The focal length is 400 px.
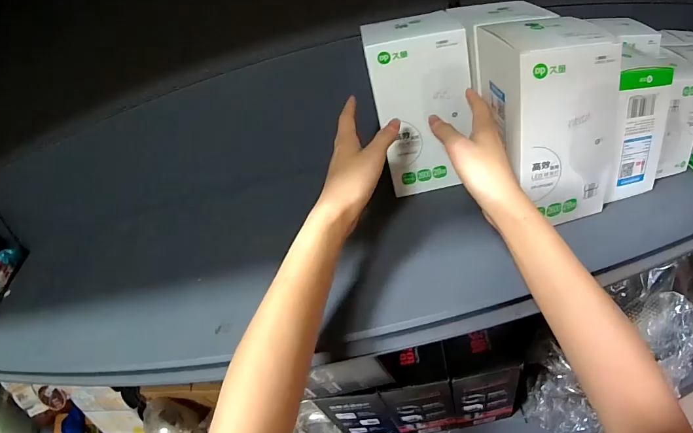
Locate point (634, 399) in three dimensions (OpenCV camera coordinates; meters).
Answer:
(0.171, 0.119, 0.183)

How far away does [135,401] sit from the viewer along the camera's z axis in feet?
2.121

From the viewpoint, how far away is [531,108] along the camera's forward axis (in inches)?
11.77

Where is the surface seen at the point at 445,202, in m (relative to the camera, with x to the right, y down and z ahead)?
(0.112, -0.015, 0.449)

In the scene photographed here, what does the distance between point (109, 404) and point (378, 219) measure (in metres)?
0.659

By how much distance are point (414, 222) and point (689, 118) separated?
0.355 metres

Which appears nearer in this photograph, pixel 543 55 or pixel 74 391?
pixel 543 55

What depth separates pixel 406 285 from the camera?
1.241 ft

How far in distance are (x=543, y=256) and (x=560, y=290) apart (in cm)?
2.9

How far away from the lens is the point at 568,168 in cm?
33.6

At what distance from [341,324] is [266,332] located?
0.123m

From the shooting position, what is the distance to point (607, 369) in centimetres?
21.0

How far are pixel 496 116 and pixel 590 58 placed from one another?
110mm

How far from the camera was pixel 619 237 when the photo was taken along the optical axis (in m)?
0.348

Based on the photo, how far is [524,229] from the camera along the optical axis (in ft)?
0.912

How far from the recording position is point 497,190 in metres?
0.298

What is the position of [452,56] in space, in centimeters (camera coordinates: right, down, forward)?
(10.5, -16.3, 37.9)

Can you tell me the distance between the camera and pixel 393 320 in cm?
35.4

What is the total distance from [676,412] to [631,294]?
0.430 metres
